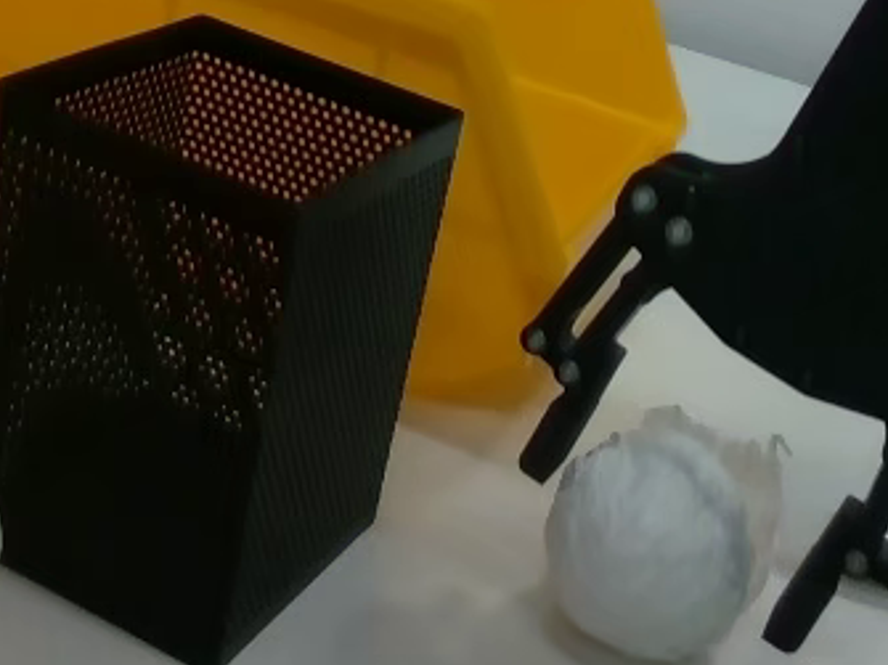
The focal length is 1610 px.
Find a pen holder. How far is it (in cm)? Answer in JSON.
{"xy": [216, 207], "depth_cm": 30.1}
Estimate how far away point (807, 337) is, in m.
0.320
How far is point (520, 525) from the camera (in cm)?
40.6
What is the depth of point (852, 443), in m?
0.479
